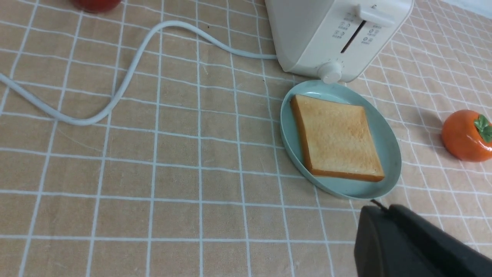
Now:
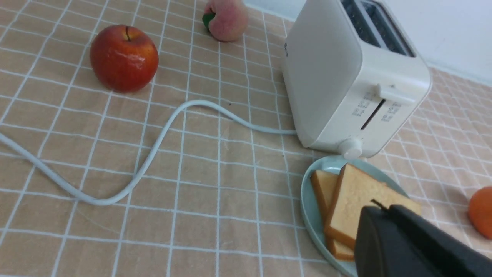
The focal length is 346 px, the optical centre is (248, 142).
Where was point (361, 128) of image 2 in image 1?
[341, 51]
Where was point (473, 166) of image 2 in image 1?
[450, 91]
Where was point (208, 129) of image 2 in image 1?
[186, 53]
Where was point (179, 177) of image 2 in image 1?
[159, 100]
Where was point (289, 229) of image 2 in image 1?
[268, 149]
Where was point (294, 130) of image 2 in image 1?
[275, 55]
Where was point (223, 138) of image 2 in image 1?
[202, 62]
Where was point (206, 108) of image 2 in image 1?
[183, 30]
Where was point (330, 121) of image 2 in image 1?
[310, 43]
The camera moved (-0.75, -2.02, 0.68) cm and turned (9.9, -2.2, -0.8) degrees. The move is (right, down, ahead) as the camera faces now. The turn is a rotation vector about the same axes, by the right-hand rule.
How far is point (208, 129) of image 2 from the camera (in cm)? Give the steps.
Match in image 1: (186, 53)
Lens distortion: small
With the camera's turn undone = (186, 53) rotated by (-9.9, 2.2, 0.8) degrees = (202, 114)
Parallax in y = 114 − 129 = -15 px
Pixels from centre = 114 − 142 = -28 px
Depth = (focal length × move down − pixels from centre × move ahead) ÷ parallax = (346 × (-2.02) − (-28) × 0.68) ÷ (-15) = (-698.92 − (-19.04)) ÷ (-15) = -679.88 ÷ (-15) = 45.3 cm
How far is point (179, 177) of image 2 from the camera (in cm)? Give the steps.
Match in image 1: (159, 100)
Lens distortion: small
With the camera's turn undone = (159, 100) rotated by (-9.9, 2.2, 0.8) degrees = (174, 159)
Parallax in y = 159 − 177 = -18 px
Pixels from centre = 159 − 142 = 17 px
Depth = (focal length × move down − pixels from centre × move ahead) ÷ parallax = (346 × (-2.02) − 17 × 0.68) ÷ (-18) = (-698.92 − 11.56) ÷ (-18) = -710.48 ÷ (-18) = 39.5 cm
